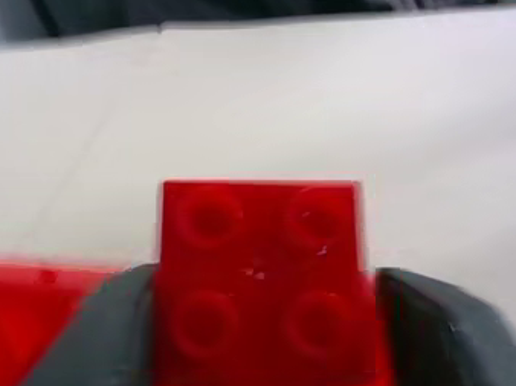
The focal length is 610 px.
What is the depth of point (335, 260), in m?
0.10
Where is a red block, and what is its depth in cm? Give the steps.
Pixel: (264, 301)
Edges: (156, 284), (367, 287)
Size in pixels = √((367 − 156)² + (287 − 284)²) = 211 px
Physical size ≈ 3.3 cm
Distance = focal length × physical size ÷ size in pixels = 610 × 3.3 ÷ 211 = 9.5 cm
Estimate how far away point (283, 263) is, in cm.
9.4
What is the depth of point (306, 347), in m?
0.09
